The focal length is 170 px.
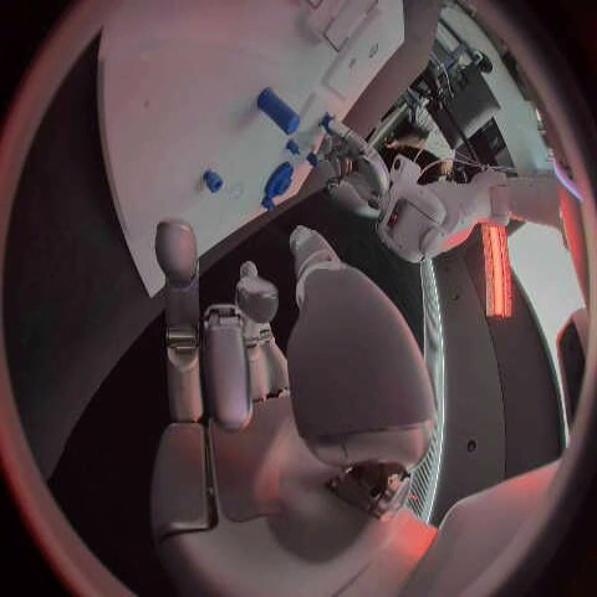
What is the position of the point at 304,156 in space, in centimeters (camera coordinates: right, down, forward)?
(2.0, -21.7, 27.6)

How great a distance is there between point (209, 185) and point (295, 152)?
0.155 m

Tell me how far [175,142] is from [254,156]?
10.6 centimetres

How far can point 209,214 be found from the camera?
0.584 feet

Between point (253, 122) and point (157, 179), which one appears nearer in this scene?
point (157, 179)

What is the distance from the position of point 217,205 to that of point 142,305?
15.7 cm

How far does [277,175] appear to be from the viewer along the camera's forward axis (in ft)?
0.792

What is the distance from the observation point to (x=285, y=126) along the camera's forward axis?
0.102 metres

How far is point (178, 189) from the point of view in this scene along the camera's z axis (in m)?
0.109

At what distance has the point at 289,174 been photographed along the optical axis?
26.1cm

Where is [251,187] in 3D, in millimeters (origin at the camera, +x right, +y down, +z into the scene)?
(-60, -128, 218)

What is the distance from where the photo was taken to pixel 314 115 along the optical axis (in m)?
0.183

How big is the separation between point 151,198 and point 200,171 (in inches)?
1.82

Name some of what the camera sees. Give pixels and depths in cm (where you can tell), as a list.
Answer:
- blue cylinder (277, 111): 9.9 cm
- board (173, 112)

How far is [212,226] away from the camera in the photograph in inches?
8.12

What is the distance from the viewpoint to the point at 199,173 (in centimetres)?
11.6
